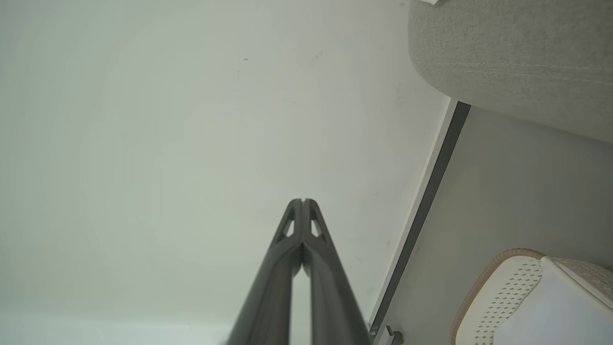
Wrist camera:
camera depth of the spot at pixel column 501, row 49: 183 millimeters.
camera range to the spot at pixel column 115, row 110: 568 millimeters.
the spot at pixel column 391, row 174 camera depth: 710 millimeters.
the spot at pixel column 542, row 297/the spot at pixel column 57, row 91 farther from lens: The spot at pixel column 57, row 91.
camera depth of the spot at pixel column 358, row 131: 639 millimeters.
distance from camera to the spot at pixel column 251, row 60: 540 millimeters.
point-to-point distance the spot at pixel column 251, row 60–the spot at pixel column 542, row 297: 745 millimeters.
